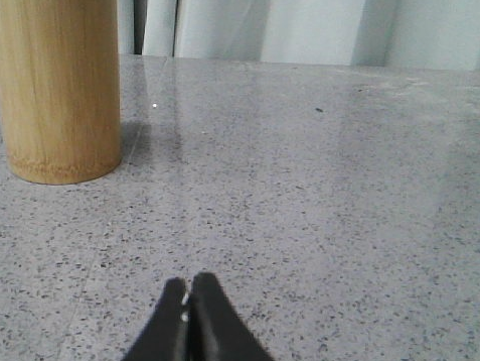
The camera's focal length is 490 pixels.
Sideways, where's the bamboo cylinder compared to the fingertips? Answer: 8.3 cm left.
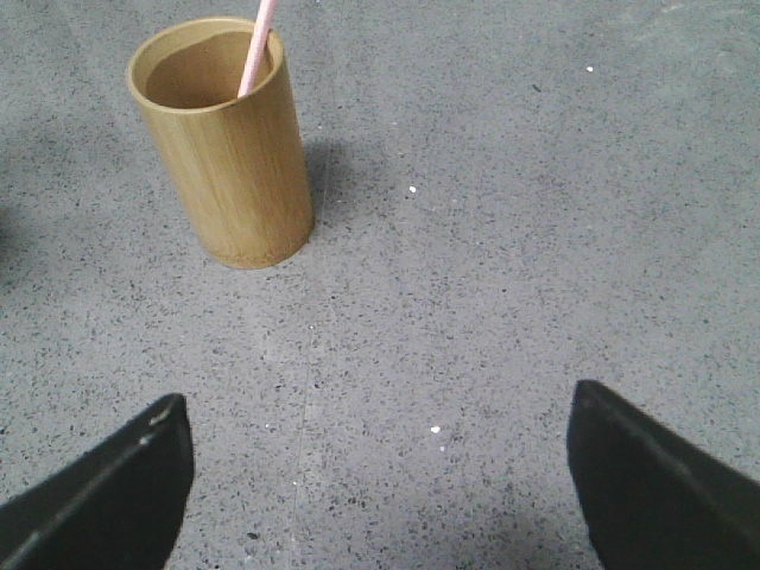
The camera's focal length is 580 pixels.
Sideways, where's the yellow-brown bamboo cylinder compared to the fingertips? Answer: 7.9 cm left.
